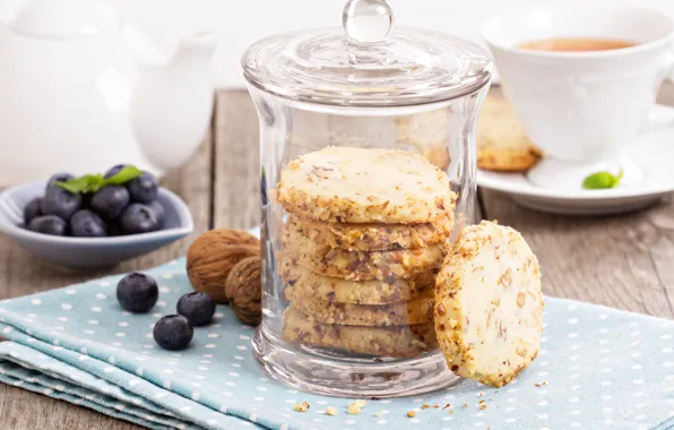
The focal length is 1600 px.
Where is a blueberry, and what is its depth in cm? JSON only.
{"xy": [137, 292], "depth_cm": 60.2}
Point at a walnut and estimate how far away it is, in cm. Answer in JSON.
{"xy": [218, 259], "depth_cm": 61.2}
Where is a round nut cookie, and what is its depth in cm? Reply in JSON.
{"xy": [364, 187], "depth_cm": 53.5}
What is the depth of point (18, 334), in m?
0.57
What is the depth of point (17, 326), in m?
0.58
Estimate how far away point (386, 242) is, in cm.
53.3
